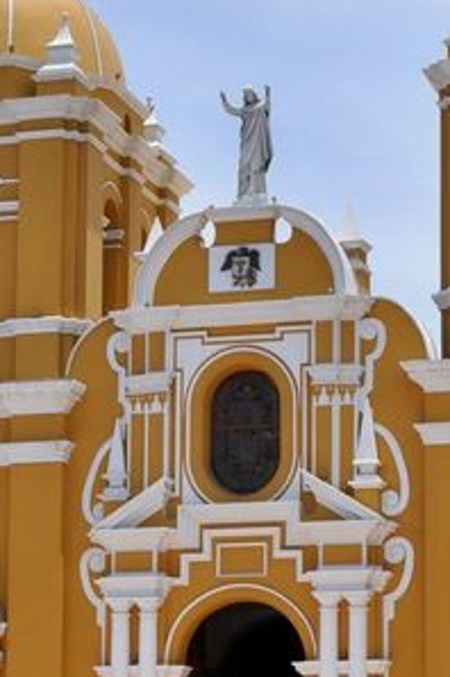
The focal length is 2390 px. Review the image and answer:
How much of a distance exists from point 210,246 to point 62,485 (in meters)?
4.42

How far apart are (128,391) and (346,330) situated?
3581mm

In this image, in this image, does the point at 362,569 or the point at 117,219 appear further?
the point at 117,219

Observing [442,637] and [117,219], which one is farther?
[117,219]

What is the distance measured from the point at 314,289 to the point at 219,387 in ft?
7.15

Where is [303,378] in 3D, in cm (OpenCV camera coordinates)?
(120, 61, 3678)

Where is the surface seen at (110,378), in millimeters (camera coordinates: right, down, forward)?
(-1812, 629, 37882)

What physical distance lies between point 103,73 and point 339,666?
12096 millimetres

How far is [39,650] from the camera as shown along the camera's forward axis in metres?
37.1

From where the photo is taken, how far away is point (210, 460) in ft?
122

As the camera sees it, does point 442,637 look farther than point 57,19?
No

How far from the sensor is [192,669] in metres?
36.9

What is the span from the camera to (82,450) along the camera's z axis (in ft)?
124

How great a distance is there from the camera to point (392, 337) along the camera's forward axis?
3665 centimetres

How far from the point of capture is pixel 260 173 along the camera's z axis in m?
37.9

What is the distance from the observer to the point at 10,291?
3921cm

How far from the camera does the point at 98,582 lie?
3685 cm

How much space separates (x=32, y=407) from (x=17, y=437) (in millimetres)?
552

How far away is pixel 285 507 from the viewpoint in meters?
36.2

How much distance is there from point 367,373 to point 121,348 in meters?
4.03

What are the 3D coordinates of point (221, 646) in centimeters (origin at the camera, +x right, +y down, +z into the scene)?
(-6, 496, 3841)
